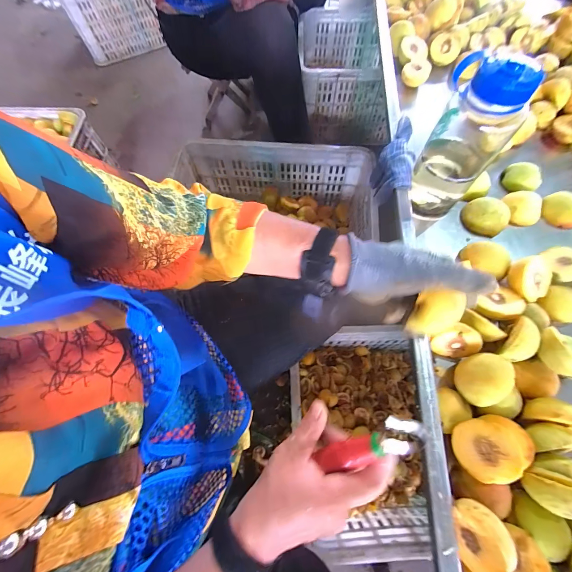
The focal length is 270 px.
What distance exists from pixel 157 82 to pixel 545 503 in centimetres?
182.1

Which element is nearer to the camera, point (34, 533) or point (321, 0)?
point (34, 533)

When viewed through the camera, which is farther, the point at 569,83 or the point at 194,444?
the point at 569,83

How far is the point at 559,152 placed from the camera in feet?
1.683

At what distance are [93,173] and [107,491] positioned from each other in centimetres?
21.1

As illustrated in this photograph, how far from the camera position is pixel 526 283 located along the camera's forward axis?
14.38 inches

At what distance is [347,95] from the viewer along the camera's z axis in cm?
89.5

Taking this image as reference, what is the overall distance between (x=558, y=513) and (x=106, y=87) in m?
2.080

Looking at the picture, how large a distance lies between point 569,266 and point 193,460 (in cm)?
54.5

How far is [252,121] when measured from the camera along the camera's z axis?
1.114 metres

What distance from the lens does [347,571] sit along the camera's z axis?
0.609m

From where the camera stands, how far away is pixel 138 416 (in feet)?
0.601

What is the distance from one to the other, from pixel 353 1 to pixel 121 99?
1143 mm

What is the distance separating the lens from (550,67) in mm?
538

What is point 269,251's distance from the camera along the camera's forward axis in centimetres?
28.8

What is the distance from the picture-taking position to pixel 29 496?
13.4 cm

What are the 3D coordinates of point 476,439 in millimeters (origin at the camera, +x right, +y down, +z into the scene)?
(216, 174, 304)

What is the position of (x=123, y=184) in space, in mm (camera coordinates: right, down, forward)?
(-131, -82, 216)

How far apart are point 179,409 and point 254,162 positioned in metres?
0.691

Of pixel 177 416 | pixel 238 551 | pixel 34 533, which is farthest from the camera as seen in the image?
pixel 177 416

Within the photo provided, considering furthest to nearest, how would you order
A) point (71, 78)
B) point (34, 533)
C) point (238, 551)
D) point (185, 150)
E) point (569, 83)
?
1. point (71, 78)
2. point (185, 150)
3. point (569, 83)
4. point (238, 551)
5. point (34, 533)

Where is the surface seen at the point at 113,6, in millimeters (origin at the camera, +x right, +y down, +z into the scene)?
(-758, -1227, 1176)

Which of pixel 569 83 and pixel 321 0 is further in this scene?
pixel 321 0
